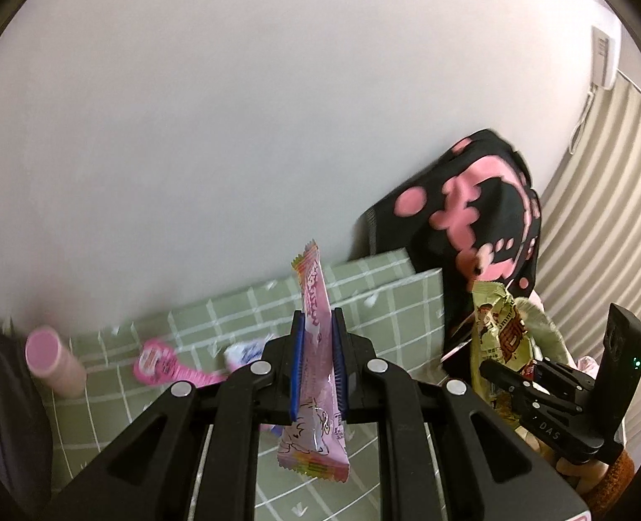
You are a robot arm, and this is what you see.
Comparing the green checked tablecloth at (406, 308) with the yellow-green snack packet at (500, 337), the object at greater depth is the green checked tablecloth.
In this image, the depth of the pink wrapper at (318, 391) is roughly nine centimetres.
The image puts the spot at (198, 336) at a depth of twenty-five centimetres.
